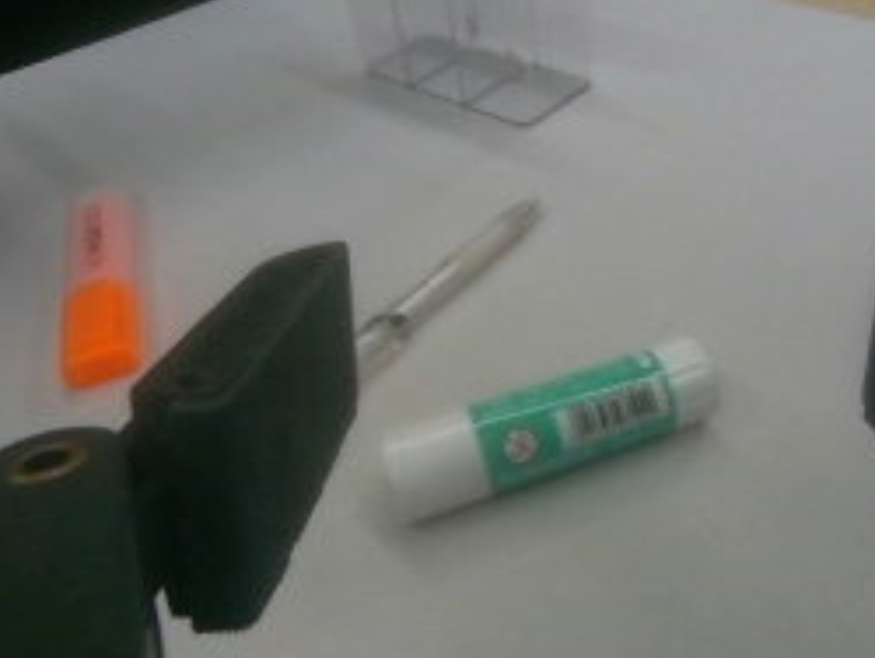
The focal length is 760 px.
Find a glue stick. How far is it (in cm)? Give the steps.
Location: (533, 432)
Edges: (389, 481), (707, 375)
Apparent size = √((707 - 389)² + (481 - 375)²) = 335 px
Real size ≈ 9.4 cm
Depth = focal length × real size / apparent size = 760 × 9.4 / 335 = 21.3 cm
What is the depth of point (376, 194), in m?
0.343
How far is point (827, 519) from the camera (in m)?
0.206
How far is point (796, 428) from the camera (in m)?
0.230
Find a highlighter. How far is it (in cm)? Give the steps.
Location: (96, 348)
Edges: (68, 288), (134, 288)
Apparent size = 134 - 68 = 66 px
Real size ≈ 2.4 cm
Depth = focal length × real size / apparent size = 760 × 2.4 / 66 = 27.6 cm
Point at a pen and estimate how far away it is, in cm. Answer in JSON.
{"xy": [397, 320], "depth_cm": 27.4}
